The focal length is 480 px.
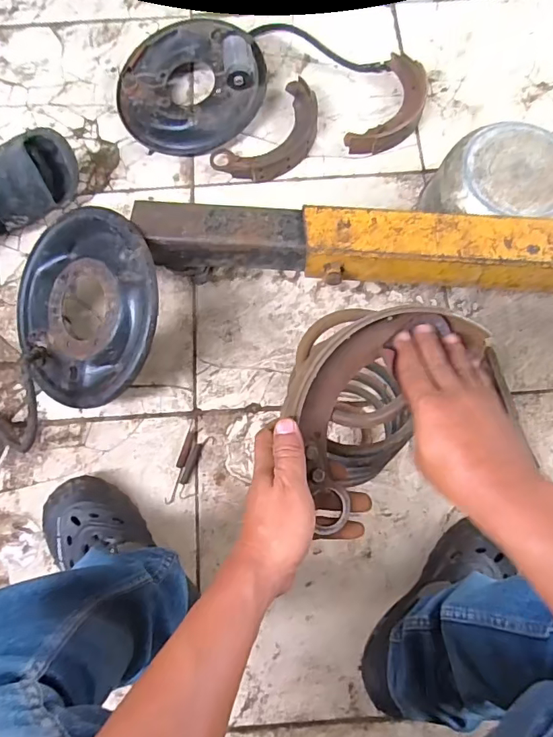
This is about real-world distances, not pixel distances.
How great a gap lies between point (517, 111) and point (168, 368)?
2.499ft

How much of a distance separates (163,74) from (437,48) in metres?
0.507

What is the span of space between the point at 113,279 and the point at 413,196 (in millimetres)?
513

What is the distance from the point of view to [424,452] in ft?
1.166

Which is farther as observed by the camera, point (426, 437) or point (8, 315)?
point (8, 315)

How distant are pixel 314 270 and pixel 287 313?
5.09 inches

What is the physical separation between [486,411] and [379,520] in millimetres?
377

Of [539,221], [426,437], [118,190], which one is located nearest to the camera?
[426,437]

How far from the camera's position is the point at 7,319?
0.780 meters

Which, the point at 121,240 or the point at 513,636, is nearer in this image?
the point at 513,636

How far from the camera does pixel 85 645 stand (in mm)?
379

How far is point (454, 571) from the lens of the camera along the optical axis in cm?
59.7

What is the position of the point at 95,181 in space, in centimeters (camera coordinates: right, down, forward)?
(-31.7, -32.9, 85.1)

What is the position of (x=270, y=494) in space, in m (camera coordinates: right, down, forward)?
(-0.005, 0.089, 0.344)

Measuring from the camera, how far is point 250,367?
73.3 centimetres

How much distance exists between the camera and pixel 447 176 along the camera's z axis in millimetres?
705

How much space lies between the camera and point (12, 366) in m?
0.755

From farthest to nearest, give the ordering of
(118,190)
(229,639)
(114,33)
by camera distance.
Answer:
(114,33) → (118,190) → (229,639)

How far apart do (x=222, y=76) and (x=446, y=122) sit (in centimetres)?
40.2

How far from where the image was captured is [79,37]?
938mm

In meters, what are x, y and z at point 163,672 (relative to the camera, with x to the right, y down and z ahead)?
(-0.064, 0.173, 0.275)

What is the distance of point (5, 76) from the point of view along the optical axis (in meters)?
0.909
